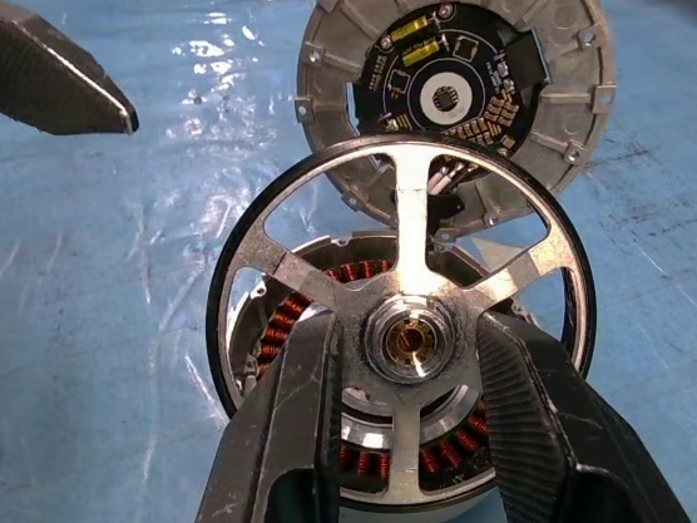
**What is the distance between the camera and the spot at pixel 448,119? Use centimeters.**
15.3cm

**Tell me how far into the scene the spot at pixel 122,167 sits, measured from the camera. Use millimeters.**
270mm

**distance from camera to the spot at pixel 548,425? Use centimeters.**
6.6cm

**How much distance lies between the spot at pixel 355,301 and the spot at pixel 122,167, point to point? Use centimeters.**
21.9cm

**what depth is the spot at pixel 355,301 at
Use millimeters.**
98mm

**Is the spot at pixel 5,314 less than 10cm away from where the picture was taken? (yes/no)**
no

